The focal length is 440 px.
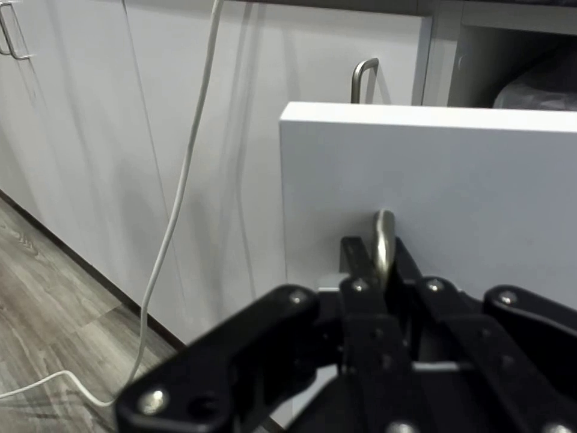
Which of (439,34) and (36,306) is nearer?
(439,34)

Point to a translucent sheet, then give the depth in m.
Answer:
[552,100], 0.341 m

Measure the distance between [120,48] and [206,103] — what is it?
0.682 ft

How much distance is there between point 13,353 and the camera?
1.163 metres

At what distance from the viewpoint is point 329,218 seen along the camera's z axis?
0.563ft

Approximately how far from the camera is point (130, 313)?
49.39 inches

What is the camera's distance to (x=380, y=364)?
0.088 meters

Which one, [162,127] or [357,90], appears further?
[162,127]

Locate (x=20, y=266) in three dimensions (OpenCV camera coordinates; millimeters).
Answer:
(-887, 166, 1465)

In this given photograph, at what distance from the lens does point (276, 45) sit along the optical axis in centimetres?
44.8

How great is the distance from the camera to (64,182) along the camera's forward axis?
3.614ft

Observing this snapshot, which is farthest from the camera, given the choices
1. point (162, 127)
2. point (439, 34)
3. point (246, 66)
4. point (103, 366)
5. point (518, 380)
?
point (103, 366)

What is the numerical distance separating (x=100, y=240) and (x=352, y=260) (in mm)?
1079

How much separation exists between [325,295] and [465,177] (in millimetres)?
68

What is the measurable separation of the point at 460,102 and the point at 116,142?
630 millimetres

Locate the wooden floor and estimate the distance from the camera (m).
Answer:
(11, 300), 1.331 m

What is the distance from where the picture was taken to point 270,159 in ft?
1.703

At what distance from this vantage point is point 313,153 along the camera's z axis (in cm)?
16.1

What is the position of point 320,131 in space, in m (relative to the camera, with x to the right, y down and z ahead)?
(0.011, -0.030, 0.157)

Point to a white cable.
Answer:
[184, 174]
